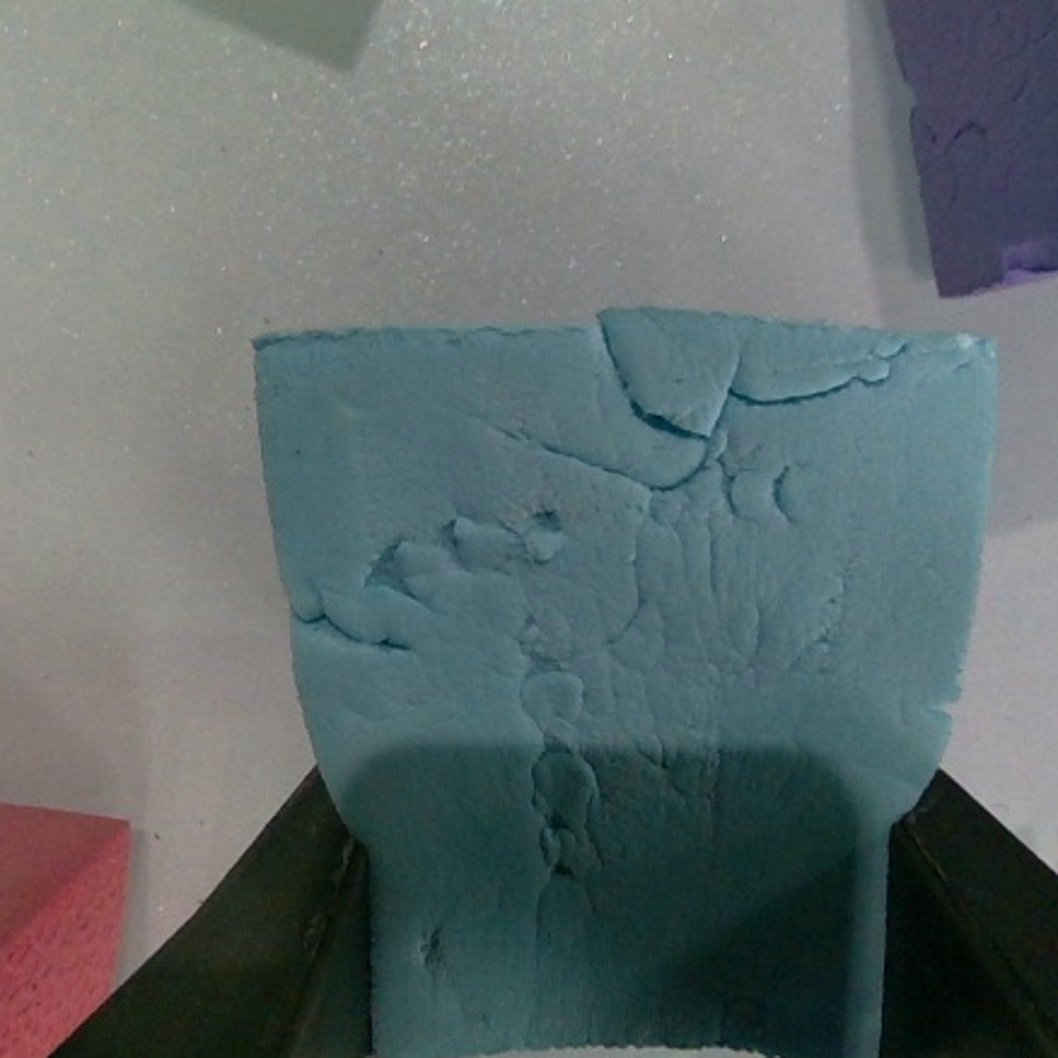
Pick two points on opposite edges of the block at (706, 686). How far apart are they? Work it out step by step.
True span ≈ 5.1 cm
Endpoints: (298, 686), (957, 686)
Span in pixels = 957 - 298 = 659 px
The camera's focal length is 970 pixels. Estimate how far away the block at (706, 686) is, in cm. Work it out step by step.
Distance = focal length · true span / span in pixels = 970 · 5.1 / 659 = 7.5 cm
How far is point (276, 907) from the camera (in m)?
0.068
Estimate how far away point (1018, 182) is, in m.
0.121
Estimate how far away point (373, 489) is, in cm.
7.1
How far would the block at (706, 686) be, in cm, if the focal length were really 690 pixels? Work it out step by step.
Distance = focal length · true span / span in pixels = 690 · 5.1 / 659 = 5.3 cm
